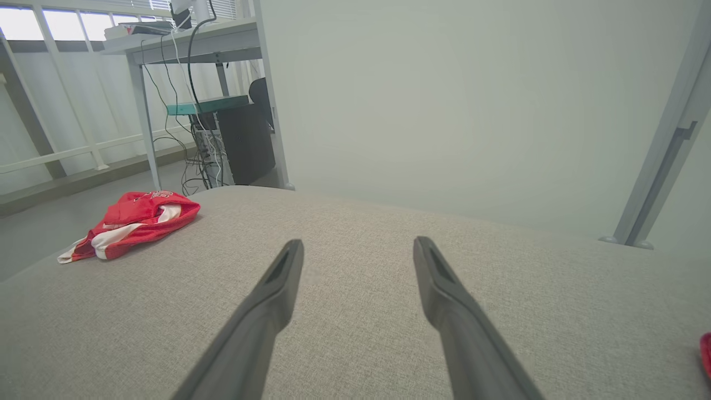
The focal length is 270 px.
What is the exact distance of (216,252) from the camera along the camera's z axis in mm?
375

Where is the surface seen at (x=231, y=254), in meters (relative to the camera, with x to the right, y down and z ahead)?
(-0.167, 0.041, 0.368)

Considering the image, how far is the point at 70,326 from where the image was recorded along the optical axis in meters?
0.288

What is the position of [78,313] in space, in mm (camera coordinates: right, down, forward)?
(-317, 102, 302)

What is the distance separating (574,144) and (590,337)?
514 millimetres

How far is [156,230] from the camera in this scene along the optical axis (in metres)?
0.410

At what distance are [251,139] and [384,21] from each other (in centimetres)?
135.3

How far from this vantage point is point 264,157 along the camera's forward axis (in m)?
1.946

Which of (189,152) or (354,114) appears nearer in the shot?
(354,114)

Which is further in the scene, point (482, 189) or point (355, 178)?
point (355, 178)

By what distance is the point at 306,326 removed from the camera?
0.846 ft

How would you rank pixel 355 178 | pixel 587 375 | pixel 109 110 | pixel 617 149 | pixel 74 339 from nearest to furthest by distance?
pixel 587 375 < pixel 74 339 < pixel 617 149 < pixel 355 178 < pixel 109 110

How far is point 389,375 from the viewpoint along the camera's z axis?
0.705ft

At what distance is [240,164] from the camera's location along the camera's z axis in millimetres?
1694

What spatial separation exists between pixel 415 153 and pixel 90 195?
2.202 m

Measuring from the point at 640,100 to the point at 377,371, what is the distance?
0.692m

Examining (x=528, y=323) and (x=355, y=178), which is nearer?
(x=528, y=323)

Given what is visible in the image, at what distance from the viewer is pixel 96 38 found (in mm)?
1835

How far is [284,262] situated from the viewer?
0.310ft

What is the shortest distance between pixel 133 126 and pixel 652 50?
115.84 inches

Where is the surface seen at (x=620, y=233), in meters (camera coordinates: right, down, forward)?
(0.602, 0.022, 0.610)

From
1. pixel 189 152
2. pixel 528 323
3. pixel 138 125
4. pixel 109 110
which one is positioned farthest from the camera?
pixel 189 152

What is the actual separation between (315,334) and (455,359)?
205 mm
